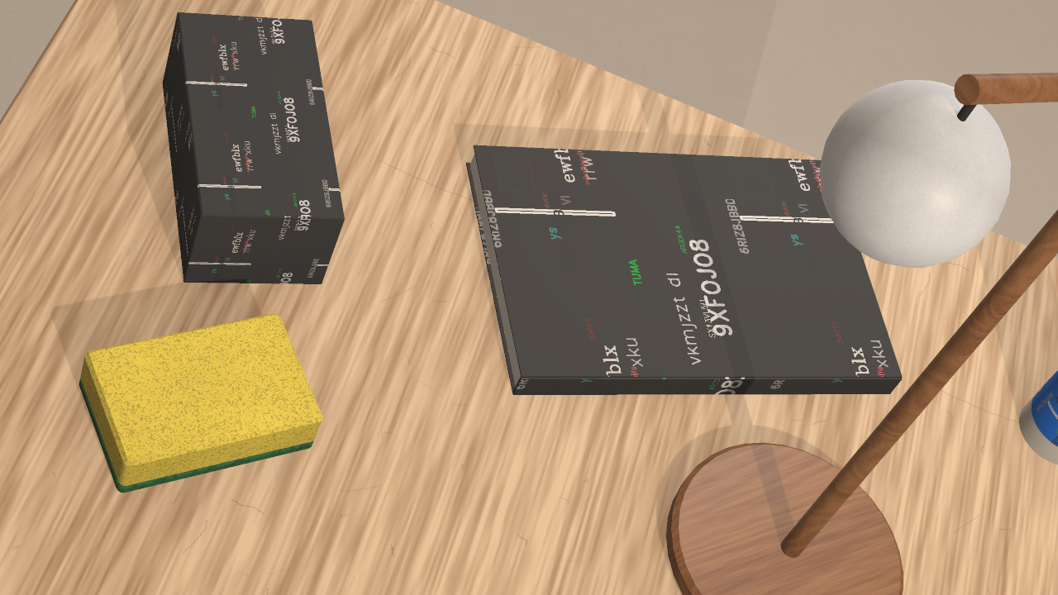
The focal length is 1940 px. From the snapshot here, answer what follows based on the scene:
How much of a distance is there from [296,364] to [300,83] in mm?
164

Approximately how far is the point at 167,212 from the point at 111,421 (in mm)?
158

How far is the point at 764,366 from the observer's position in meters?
1.092

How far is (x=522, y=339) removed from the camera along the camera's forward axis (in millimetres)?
1054

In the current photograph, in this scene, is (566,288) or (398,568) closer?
(398,568)

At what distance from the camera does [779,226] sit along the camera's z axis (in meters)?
1.157

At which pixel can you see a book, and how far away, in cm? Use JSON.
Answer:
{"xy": [674, 276], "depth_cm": 111.1}

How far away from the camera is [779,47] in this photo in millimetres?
2647

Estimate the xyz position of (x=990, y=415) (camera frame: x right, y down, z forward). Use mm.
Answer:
(273, 70, 1144)

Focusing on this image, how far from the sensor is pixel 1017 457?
3.710ft

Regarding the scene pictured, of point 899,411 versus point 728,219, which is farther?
point 728,219

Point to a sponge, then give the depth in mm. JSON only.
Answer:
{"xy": [198, 402], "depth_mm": 958}

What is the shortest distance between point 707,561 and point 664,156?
0.886ft

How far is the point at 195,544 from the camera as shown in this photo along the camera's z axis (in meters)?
0.946

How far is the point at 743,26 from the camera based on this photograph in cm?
265.0

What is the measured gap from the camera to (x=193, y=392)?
96.0 centimetres

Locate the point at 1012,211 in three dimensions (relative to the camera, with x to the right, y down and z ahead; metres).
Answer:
(0.647, -0.115, 2.594)

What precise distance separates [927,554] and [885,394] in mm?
104

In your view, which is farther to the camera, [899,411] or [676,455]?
[676,455]
